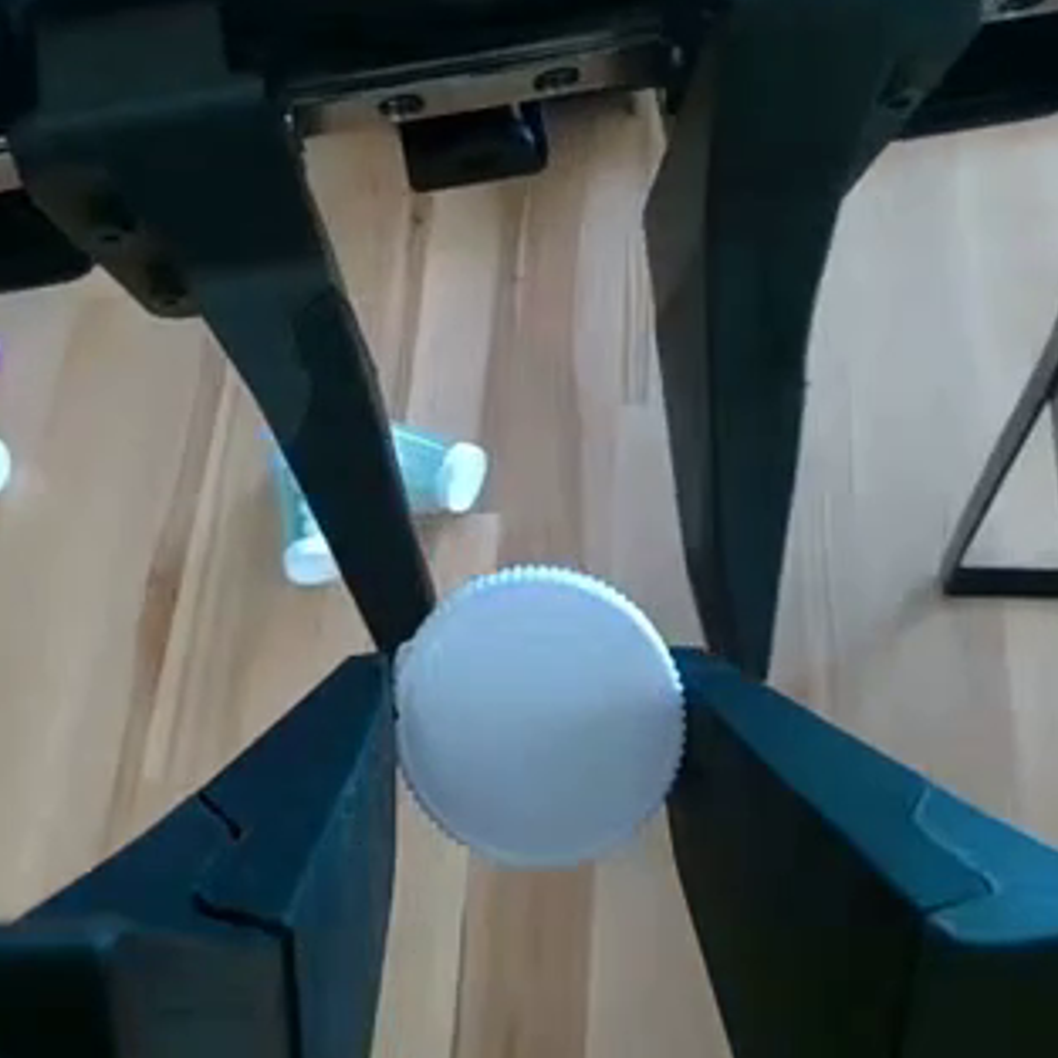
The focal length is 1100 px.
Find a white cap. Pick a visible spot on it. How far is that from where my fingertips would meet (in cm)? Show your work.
Where the fingertips would meet: at (542, 695), depth ≈ 10.9 cm
White cap: at (539, 704), depth ≈ 9.9 cm
Forward = object depth - fingertip depth = 9.9 - 10.9 = -1.0 cm
Right of the fingertips ≈ -0.1 cm
Down from the fingertips ≈ -0.1 cm
Total distance = √(forward² + right² + down²) = √((-1.0)² + (-0.1)² + (-0.1)²) = 1.0 cm
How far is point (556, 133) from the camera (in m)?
0.506
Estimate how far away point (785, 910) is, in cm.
7.6
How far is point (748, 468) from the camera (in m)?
0.123
